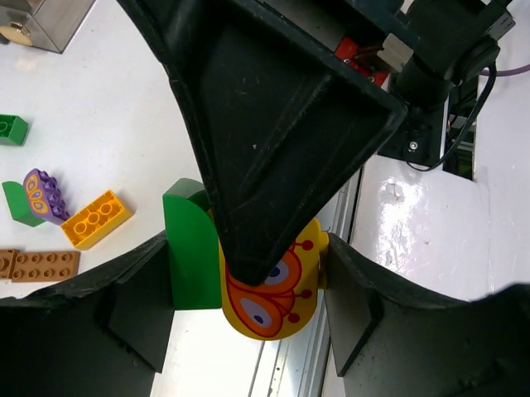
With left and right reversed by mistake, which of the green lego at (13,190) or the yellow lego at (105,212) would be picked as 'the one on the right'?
the green lego

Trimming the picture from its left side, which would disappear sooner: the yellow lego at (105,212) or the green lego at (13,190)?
the green lego

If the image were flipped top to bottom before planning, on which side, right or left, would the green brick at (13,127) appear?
left

